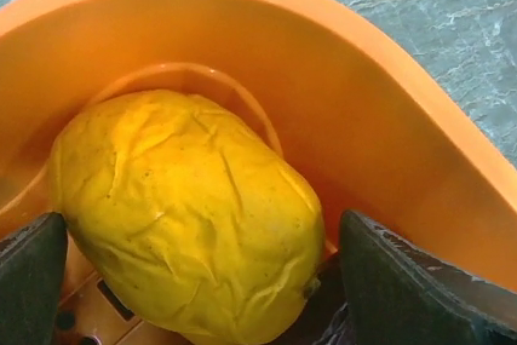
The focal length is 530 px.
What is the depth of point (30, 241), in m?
0.118
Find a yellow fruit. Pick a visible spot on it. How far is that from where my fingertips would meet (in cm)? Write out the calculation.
Where the fingertips would meet: pixel (201, 225), depth ≈ 14.9 cm
Yellow fruit: pixel (187, 206), depth ≈ 12.9 cm
Ahead = object depth - fingertip depth = 12.9 - 14.9 = -2.0 cm
Right of the fingertips ≈ -0.3 cm
Down from the fingertips ≈ -0.7 cm
Straight-line distance = √(ahead² + right² + down²) = √((-2.0)² + (-0.3)² + (-0.7)²) = 2.1 cm
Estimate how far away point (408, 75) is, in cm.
12.3
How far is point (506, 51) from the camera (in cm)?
33.2
